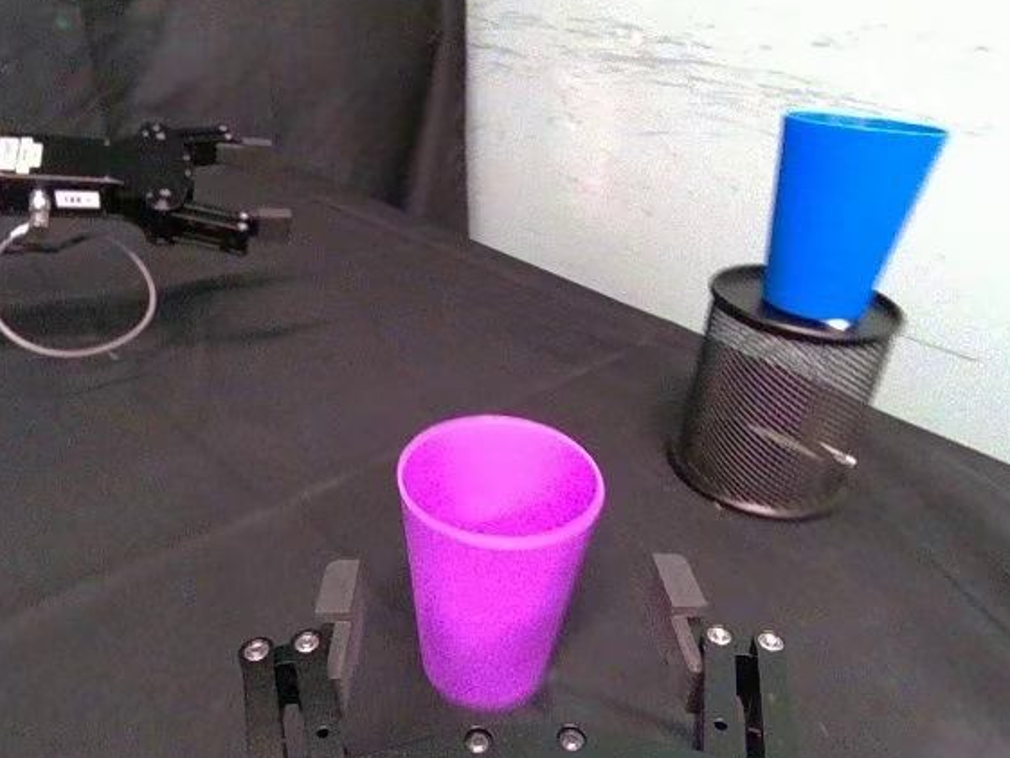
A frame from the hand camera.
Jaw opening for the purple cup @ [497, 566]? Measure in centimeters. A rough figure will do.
5 centimeters

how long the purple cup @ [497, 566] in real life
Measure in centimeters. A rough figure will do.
9 centimeters

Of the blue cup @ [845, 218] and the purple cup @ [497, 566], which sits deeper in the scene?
The blue cup

